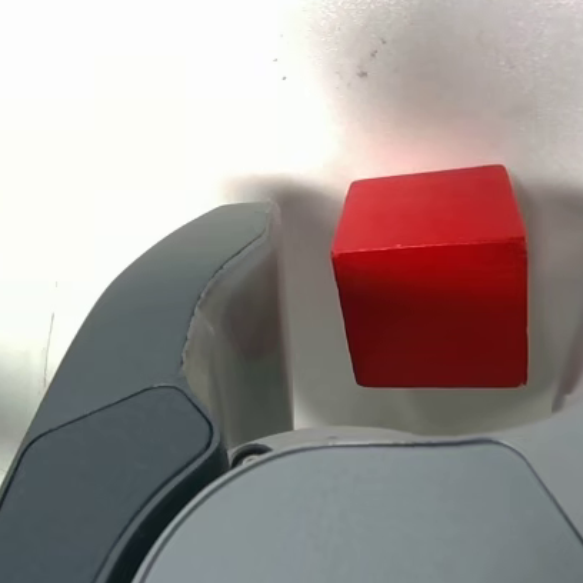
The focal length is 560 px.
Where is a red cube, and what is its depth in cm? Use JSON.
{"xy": [427, 252], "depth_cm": 10.9}
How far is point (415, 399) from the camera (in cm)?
18.8
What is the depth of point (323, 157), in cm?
15.2
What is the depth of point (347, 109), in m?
0.14
